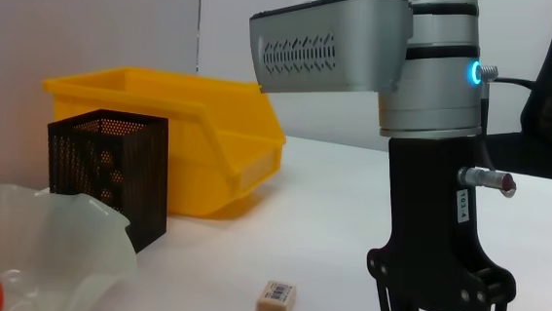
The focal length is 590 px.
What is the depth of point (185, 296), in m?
0.448
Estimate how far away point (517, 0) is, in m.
2.430
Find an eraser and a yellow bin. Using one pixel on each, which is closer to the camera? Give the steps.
Eraser: pixel (276, 298), depth ≈ 42.7 cm
Yellow bin: pixel (210, 136), depth ≈ 55.0 cm
Comparison: 42.7 < 55.0
Closer to the camera: eraser
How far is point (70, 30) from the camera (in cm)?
69.4
